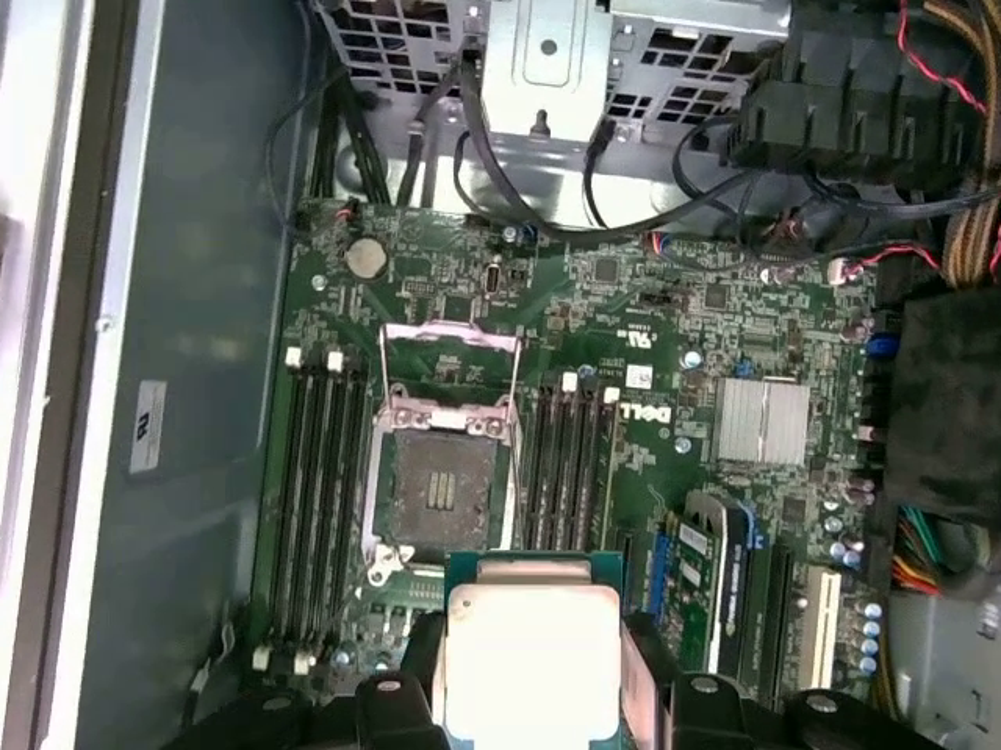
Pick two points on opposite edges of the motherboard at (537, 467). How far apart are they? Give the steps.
Real size ≈ 30.9 cm
Opposite edges: (269, 441), (870, 500)
Size in the image = √((870 - 269)² + (500 - 441)²) = 604 px
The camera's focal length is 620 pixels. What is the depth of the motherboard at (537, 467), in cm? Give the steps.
Distance from the camera = focal length × real size / size in the image = 620 × 30.9 / 604 = 31.7 cm
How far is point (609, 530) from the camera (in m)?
0.32
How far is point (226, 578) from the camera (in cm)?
29.6
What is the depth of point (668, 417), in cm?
32.2
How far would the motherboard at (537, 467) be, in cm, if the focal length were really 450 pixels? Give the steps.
Distance from the camera = focal length × real size / size in the image = 450 × 30.9 / 604 = 23.0 cm
